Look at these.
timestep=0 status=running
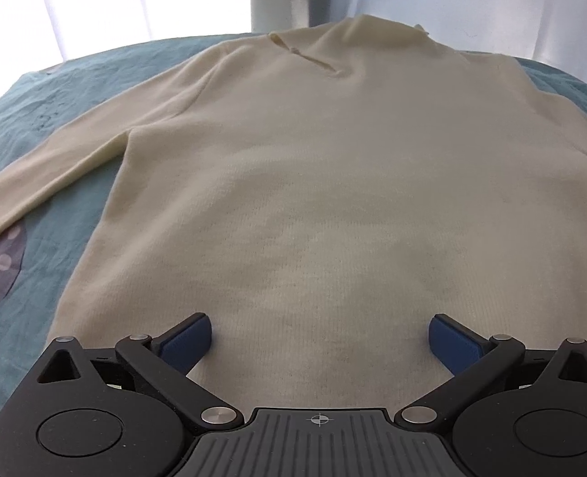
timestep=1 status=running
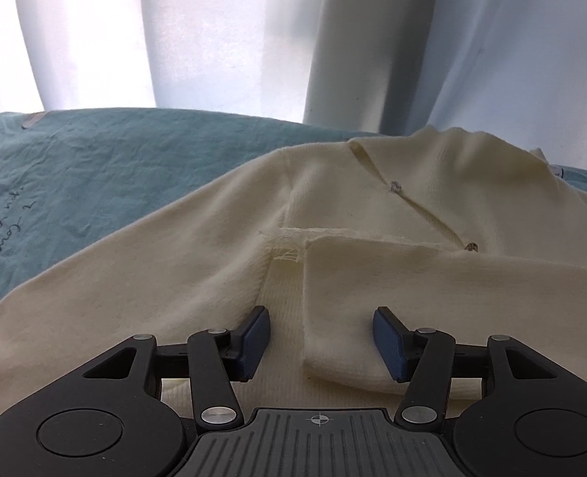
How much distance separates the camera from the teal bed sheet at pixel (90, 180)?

About 23.3cm from the camera.

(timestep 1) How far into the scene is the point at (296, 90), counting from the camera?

It's about 31.7cm away.

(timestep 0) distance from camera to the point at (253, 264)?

Looks like 16.5cm.

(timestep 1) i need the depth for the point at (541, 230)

Roughly 20.8cm from the viewpoint.

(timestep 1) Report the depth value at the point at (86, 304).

The depth is 16.1cm.

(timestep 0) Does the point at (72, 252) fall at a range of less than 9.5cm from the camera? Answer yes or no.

no

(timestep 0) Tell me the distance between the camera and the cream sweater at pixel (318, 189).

About 19.5cm from the camera.

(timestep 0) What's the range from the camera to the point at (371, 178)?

It's about 19.9cm away.

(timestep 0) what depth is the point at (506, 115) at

24.4cm.

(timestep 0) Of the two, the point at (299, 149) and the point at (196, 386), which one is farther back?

My answer is the point at (299, 149).

